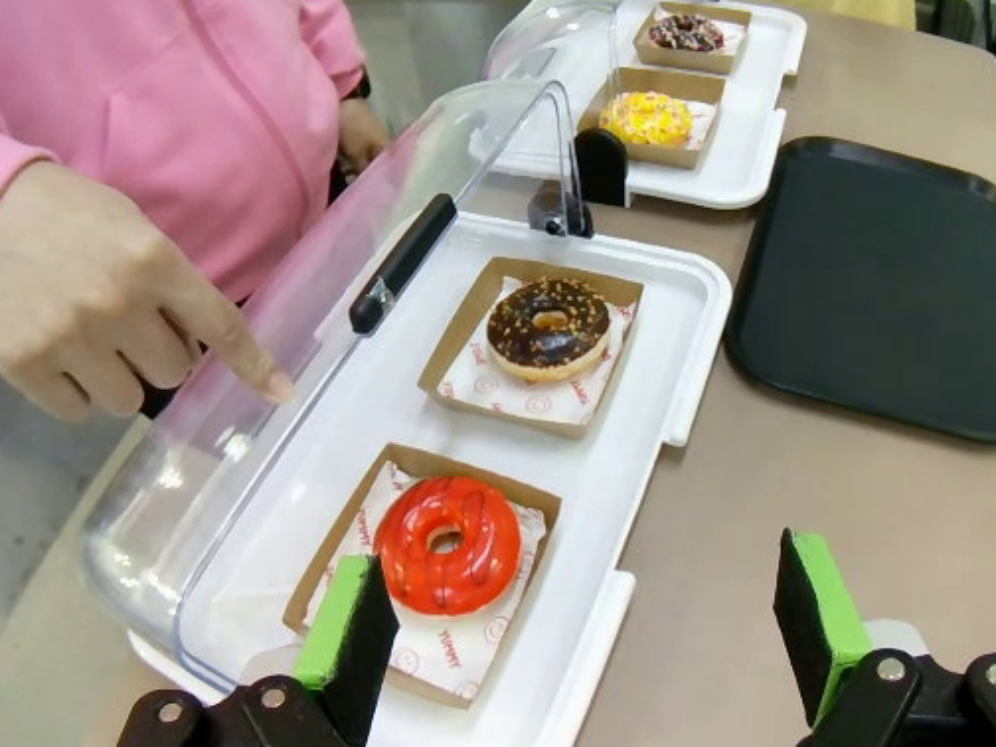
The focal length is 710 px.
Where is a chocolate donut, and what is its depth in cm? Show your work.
Pixel: (552, 325)
Edge pixels: (487, 330), (607, 330)
Size in the image = 607 - 487 = 120 px
Real size ≈ 9.1 cm
Distance from the camera = focal length · real size / size in the image = 710 · 9.1 / 120 = 53.8 cm
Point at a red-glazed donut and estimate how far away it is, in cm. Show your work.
Pixel: (463, 580)
Edge pixels: (374, 546), (520, 546)
Size in the image = 520 - 374 = 146 px
Real size ≈ 9.0 cm
Distance from the camera = focal length · real size / size in the image = 710 · 9.0 / 146 = 43.8 cm
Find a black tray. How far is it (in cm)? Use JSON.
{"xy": [880, 295], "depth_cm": 56.3}
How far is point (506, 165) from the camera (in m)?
0.707
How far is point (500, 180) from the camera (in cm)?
71.4
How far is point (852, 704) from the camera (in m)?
0.082
